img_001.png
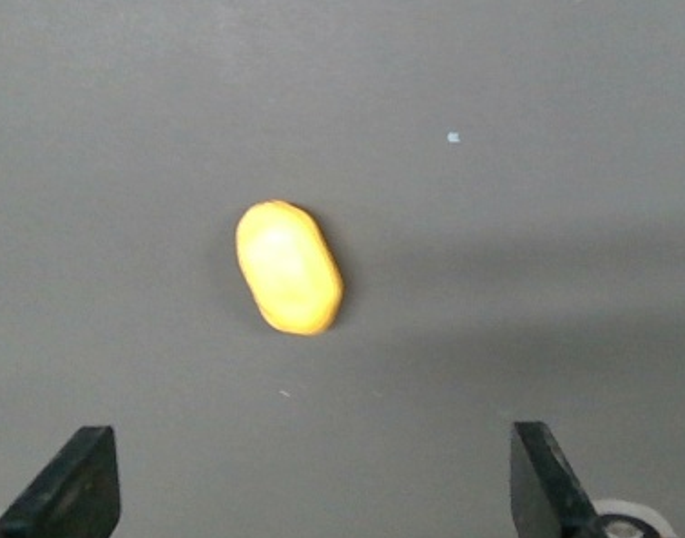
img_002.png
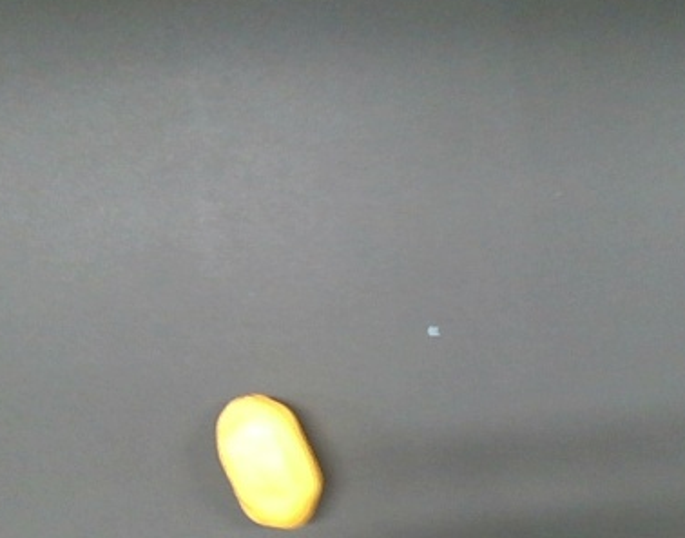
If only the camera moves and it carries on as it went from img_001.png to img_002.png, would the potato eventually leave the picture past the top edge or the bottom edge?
the bottom edge
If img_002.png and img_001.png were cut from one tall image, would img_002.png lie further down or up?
up
